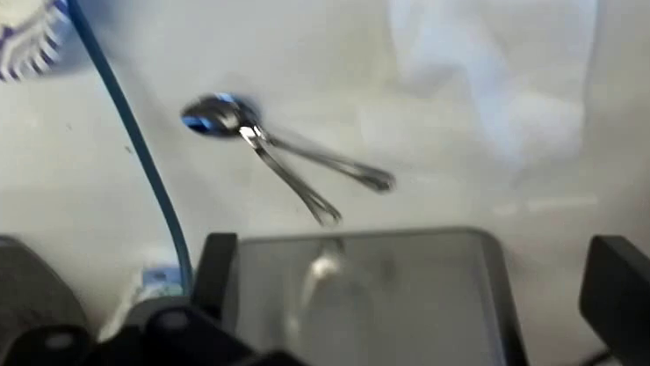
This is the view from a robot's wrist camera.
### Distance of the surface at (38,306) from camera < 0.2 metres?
no

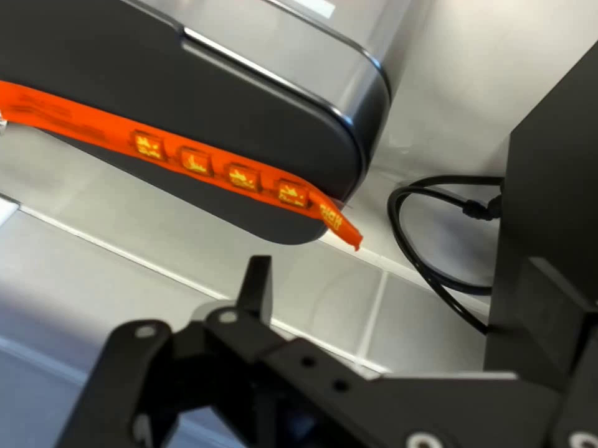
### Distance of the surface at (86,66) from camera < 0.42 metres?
yes

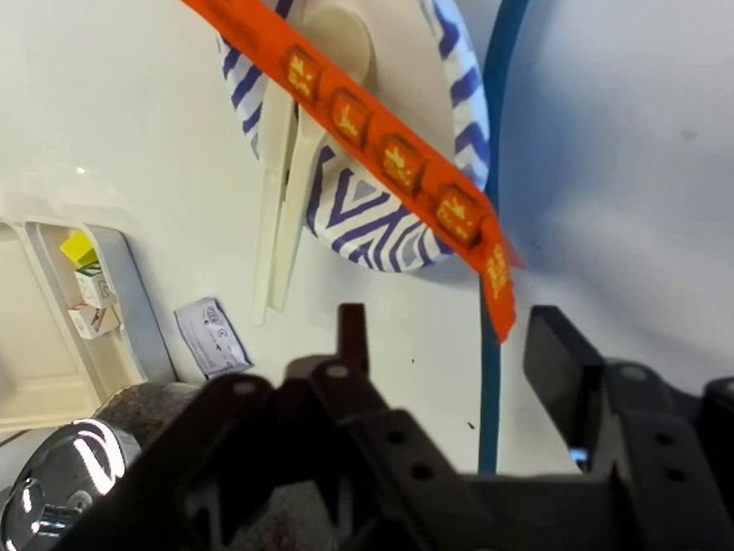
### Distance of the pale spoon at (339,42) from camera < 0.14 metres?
no

